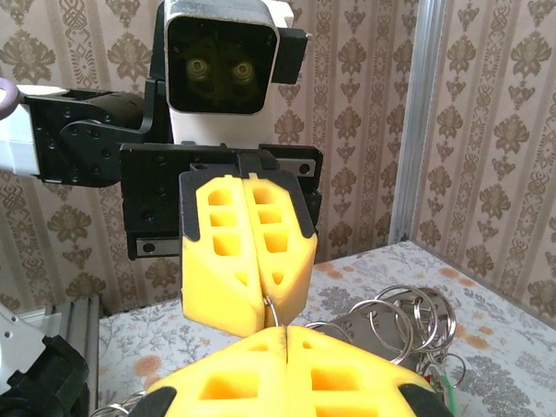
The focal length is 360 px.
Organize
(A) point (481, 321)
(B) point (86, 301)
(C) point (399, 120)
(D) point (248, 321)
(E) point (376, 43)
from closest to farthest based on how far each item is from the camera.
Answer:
(D) point (248, 321)
(A) point (481, 321)
(B) point (86, 301)
(E) point (376, 43)
(C) point (399, 120)

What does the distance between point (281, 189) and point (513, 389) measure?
0.535 meters

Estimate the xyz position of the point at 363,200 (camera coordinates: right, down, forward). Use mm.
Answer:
(209, -20, 883)

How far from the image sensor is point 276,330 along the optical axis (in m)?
0.087

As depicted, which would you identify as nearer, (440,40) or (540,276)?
(540,276)

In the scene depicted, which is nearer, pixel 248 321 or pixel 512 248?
pixel 248 321

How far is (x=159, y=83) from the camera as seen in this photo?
0.736 ft

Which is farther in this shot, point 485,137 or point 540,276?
point 485,137

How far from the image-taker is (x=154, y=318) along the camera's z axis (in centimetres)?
63.1

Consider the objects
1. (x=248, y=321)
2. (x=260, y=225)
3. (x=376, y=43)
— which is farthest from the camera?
(x=376, y=43)

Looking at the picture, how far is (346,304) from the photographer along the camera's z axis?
669 millimetres

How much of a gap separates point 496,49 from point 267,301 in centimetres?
75.2

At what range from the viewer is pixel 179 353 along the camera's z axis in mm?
560

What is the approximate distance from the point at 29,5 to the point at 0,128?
40.2cm

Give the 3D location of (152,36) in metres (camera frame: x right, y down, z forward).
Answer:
(-0.203, -0.278, 0.577)

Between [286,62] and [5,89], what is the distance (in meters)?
0.192

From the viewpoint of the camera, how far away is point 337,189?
0.838 m

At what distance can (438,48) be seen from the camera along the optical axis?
0.768m

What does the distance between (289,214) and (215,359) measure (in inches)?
3.13

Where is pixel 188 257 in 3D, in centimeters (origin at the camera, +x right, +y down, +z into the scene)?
(-3.1, 1.7, 12.3)

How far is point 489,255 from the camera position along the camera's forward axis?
0.742 meters

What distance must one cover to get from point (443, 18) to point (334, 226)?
0.509 m

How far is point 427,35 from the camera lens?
2.490 feet
